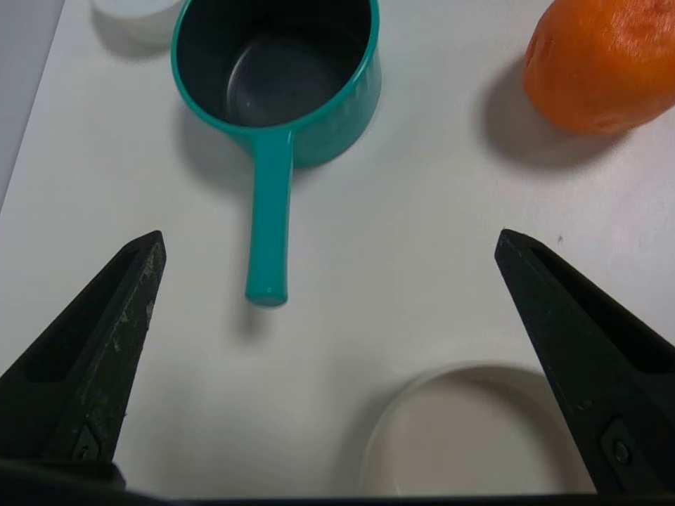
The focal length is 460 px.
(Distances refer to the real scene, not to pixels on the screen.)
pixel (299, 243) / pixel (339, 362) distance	74 mm.
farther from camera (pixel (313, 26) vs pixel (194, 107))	Pixel (313, 26).
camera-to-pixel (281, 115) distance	286 mm.
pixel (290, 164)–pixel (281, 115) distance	83 mm.
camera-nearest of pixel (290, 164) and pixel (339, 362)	Pixel (290, 164).
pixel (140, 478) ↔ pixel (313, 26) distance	311 mm.
